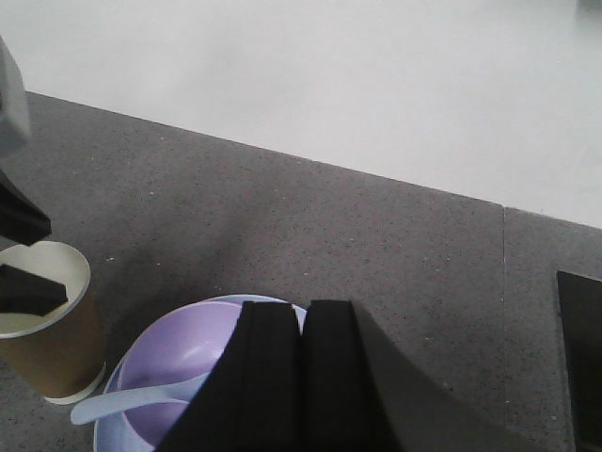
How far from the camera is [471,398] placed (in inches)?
17.05

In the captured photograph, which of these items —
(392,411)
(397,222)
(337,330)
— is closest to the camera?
(392,411)

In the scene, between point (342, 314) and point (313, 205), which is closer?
point (342, 314)

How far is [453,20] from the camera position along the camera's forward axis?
51.6cm

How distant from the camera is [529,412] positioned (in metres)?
0.427

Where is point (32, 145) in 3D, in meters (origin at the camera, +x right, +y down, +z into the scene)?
(-0.390, -0.094, 0.682)

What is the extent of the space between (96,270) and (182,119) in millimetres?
298

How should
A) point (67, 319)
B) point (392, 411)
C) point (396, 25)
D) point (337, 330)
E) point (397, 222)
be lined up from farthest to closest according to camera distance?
point (397, 222) → point (396, 25) → point (67, 319) → point (337, 330) → point (392, 411)

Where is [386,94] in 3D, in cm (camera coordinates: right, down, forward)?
(10.9, -14.7, 59.4)

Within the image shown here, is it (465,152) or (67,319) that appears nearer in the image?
(67,319)

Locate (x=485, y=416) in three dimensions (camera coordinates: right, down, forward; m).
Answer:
(0.166, 0.185, 0.421)

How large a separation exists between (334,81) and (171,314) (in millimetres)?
360

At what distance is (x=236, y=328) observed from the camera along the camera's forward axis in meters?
0.100

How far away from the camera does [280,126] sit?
0.675 meters

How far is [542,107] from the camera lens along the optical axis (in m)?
0.545

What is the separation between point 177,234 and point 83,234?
0.355 ft

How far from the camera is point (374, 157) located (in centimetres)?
65.9

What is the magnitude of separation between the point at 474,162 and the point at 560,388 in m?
0.288

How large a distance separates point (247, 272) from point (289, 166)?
20.9 cm

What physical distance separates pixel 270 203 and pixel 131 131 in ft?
0.885

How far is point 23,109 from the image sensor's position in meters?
0.234

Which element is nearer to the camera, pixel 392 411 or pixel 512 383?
pixel 392 411

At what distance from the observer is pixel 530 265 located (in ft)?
1.848
